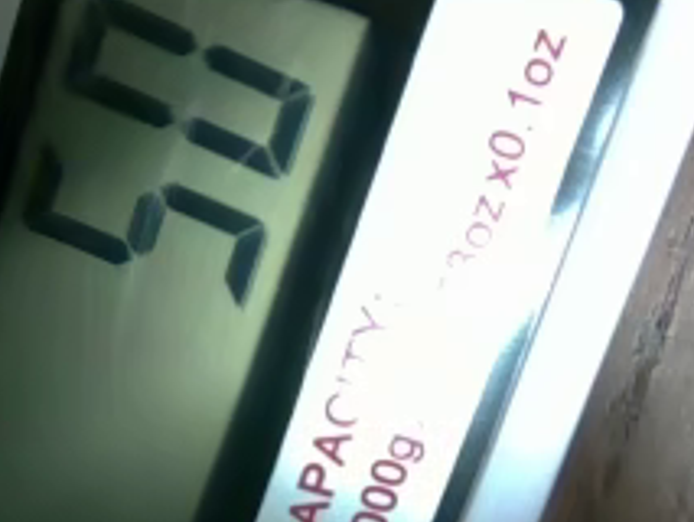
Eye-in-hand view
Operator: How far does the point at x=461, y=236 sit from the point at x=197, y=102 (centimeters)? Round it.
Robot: ~2 centimeters
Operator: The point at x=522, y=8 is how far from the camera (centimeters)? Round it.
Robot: ~7 centimeters
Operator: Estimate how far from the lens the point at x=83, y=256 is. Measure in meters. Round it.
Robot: ~0.07 meters
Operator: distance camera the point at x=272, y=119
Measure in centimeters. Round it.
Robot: ~7 centimeters
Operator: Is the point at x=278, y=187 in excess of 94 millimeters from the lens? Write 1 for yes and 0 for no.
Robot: 0
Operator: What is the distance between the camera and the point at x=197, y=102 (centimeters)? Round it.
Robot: ~7 centimeters
